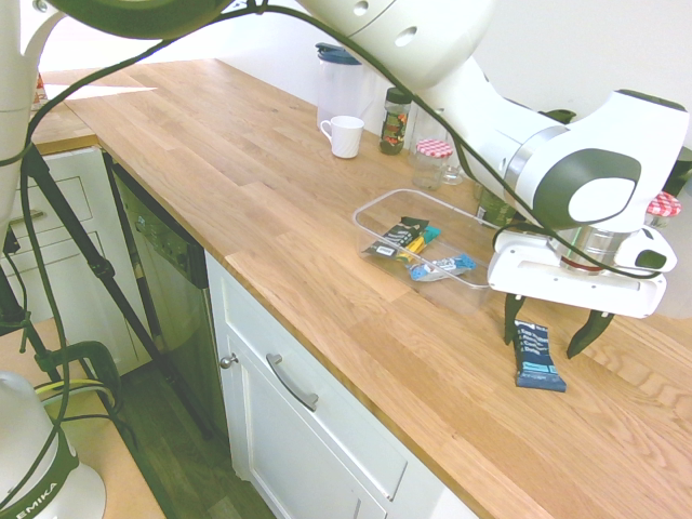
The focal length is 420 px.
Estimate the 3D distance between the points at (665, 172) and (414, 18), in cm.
31.8
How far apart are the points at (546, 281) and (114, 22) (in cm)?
50.8
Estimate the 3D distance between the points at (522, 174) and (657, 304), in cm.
25.9
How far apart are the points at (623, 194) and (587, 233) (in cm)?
7.4
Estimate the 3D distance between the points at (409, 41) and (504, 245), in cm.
32.3
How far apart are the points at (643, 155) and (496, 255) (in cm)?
18.8
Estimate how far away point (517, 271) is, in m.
0.53
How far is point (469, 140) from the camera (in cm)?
46.3
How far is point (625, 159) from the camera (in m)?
0.38
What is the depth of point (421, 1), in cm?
24.4
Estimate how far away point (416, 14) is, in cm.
24.9
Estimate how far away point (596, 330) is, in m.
0.55
